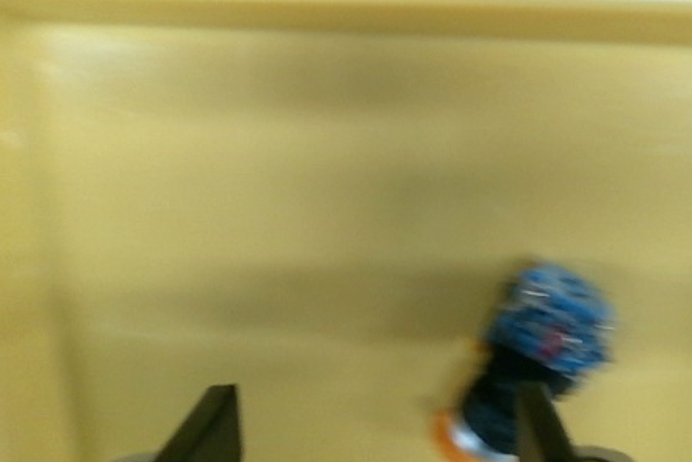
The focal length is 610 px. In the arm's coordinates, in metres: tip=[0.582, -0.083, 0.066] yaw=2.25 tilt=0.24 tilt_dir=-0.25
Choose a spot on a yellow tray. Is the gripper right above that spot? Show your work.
Yellow tray: pixel (268, 173)
Going straight down, the gripper lands at: (422, 295)
Offset right in the image ≈ -0.059 m
Offset up in the image ≈ 0.045 m
Image right, in the arm's axes = (cos(yaw), sin(yaw)) = (cos(2.25), sin(2.25)) = (-0.628, 0.778)
Image up, in the arm's axes = (-sin(yaw), cos(yaw)) = (-0.778, -0.628)
Move = offset right × image right + offset up × image up = -0.059 × (-0.628, 0.778) + 0.045 × (-0.778, -0.628) = (0.002, -0.074) m
New position = tip + move = (0.582, -0.083) + (0.002, -0.074) = (0.584, -0.157) m
Distance to move = √(0.002² + (-0.074)²) = 0.074 m
Lined up (within 0.02 m)? 0.074 ≥ 0.02, so no
